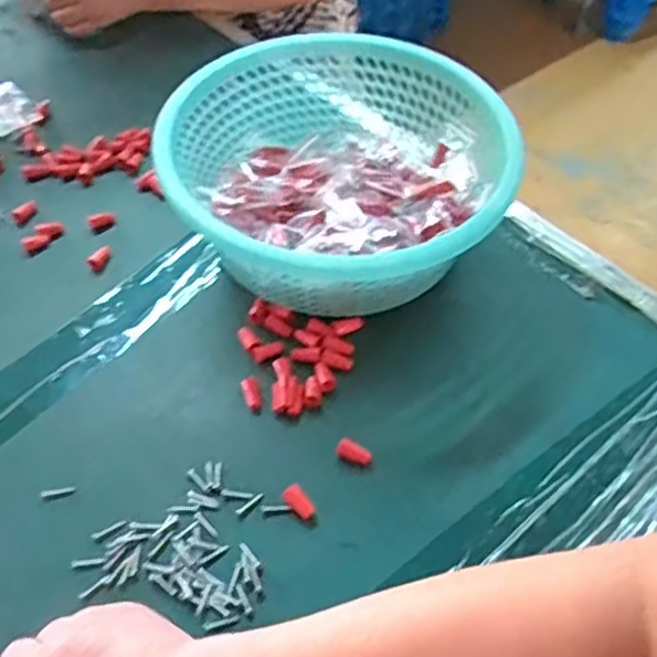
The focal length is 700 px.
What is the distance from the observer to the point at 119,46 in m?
0.833

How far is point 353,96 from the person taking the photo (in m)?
0.647

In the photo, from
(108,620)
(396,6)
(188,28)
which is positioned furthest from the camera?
(396,6)

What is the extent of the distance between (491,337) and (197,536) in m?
0.272

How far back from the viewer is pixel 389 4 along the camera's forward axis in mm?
2079

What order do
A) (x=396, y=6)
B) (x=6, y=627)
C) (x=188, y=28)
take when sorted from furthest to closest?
(x=396, y=6) → (x=188, y=28) → (x=6, y=627)

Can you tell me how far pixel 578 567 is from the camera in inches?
11.00

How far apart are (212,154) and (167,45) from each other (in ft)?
0.979

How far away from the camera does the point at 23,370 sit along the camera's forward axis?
0.551 metres

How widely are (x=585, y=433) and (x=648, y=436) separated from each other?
0.045m

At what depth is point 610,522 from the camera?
0.443 m

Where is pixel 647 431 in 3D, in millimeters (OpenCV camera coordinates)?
(223, 72, 487)

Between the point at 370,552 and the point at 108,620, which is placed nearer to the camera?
the point at 108,620

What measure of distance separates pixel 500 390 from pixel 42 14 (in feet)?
2.374

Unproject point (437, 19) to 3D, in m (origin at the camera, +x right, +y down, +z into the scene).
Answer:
(0.337, -0.953, 2.150)

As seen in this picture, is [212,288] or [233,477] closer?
[233,477]

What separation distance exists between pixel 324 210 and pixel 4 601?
352mm

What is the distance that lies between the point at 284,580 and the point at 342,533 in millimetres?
47

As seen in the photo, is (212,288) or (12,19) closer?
(212,288)

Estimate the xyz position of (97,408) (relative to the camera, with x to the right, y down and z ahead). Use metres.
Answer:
(-0.173, 0.060, 0.525)

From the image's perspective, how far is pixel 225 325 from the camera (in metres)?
0.572

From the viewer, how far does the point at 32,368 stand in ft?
1.815

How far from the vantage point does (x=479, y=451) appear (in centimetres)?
49.0
